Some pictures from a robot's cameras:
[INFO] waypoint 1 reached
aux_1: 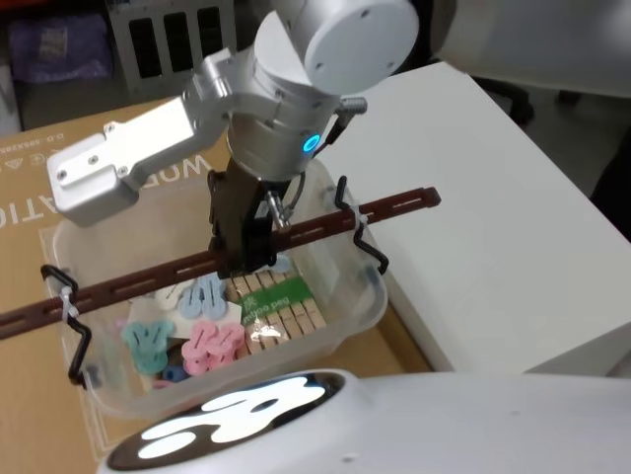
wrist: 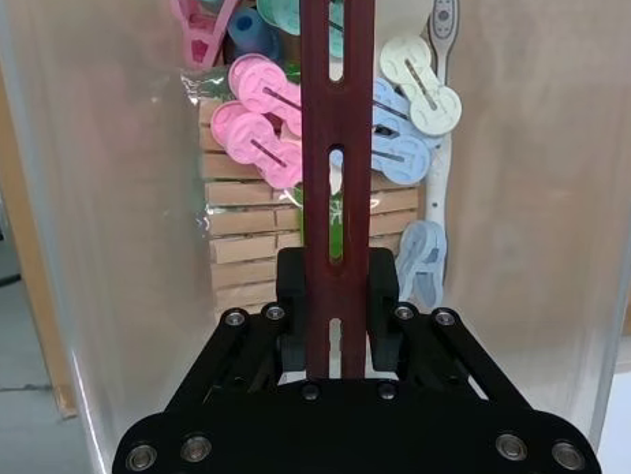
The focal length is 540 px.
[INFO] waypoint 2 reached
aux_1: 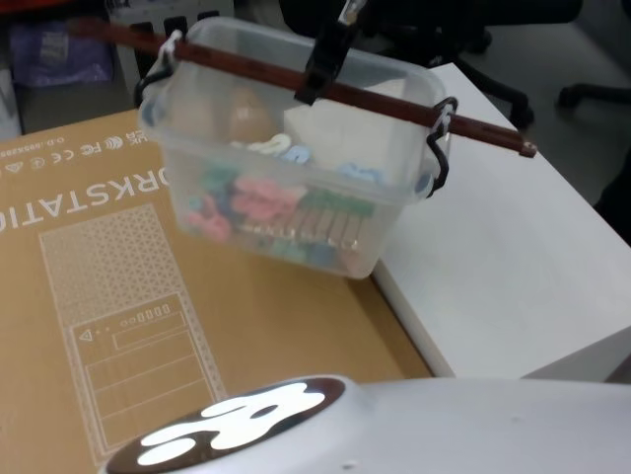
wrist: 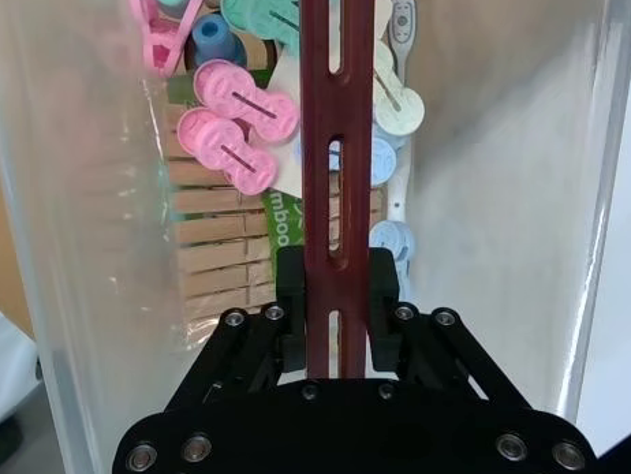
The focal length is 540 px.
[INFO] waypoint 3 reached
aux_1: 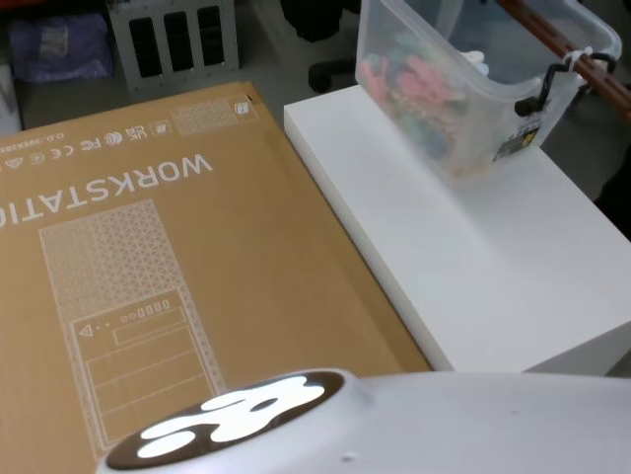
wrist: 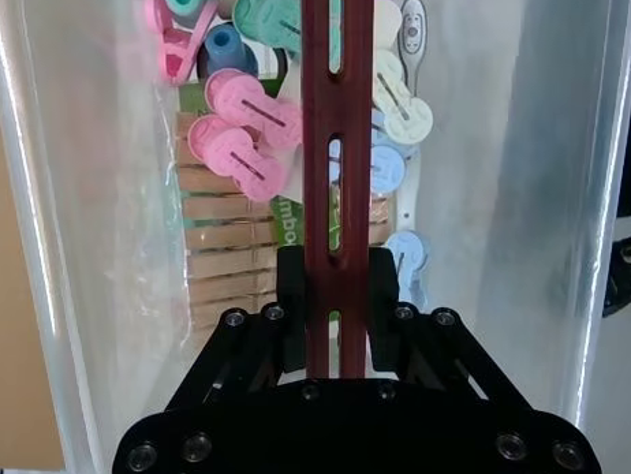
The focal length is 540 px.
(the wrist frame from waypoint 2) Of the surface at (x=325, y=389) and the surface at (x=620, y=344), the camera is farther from the surface at (x=620, y=344).
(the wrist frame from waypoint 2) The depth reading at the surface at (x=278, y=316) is 155 mm.
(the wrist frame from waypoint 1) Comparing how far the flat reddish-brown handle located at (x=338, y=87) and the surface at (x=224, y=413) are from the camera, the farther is the flat reddish-brown handle located at (x=338, y=87).
